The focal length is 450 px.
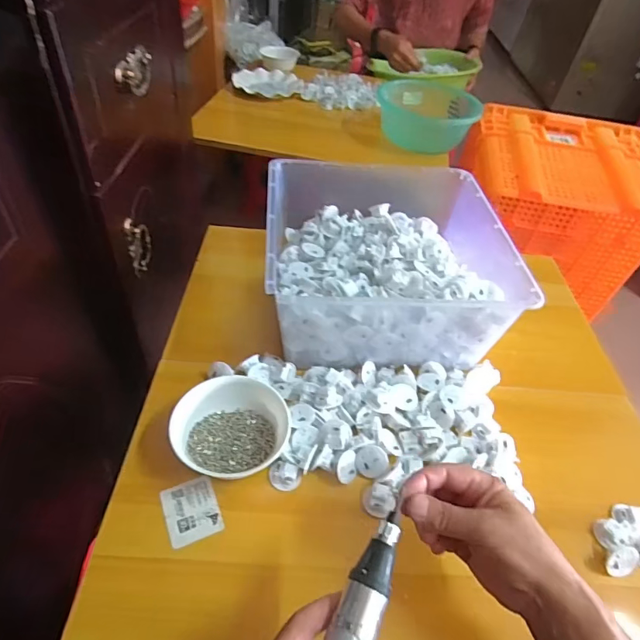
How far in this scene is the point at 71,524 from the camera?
590 millimetres

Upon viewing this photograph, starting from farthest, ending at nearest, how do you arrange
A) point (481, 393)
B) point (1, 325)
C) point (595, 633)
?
point (481, 393) > point (1, 325) > point (595, 633)

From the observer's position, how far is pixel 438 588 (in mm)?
411

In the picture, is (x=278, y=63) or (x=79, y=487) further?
(x=278, y=63)

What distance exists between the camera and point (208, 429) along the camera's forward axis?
49.0 cm

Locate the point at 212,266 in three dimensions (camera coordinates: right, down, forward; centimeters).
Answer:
(-26.5, -13.3, 111.9)

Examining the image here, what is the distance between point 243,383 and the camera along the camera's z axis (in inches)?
19.73

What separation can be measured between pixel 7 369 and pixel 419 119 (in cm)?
90.4

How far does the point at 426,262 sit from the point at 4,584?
62.4 cm

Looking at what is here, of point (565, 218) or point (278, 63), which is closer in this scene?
point (565, 218)

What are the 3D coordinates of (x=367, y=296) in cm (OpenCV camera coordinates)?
(5.5, -2.7, 52.3)

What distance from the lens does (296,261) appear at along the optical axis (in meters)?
0.60

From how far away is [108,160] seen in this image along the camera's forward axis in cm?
50.5

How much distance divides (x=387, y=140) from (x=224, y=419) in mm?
797

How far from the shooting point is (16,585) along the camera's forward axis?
0.52 metres

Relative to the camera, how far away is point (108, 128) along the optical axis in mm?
496

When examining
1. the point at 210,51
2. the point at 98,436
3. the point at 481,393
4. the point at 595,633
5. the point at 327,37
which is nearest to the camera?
the point at 595,633

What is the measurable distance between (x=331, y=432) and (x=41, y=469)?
35.3cm

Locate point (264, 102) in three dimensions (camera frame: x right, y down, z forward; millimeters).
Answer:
(-132, -519, 1080)

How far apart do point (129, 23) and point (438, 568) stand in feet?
2.16

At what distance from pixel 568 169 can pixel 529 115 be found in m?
0.18

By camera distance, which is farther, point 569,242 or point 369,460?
point 569,242

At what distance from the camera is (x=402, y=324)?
0.52 meters
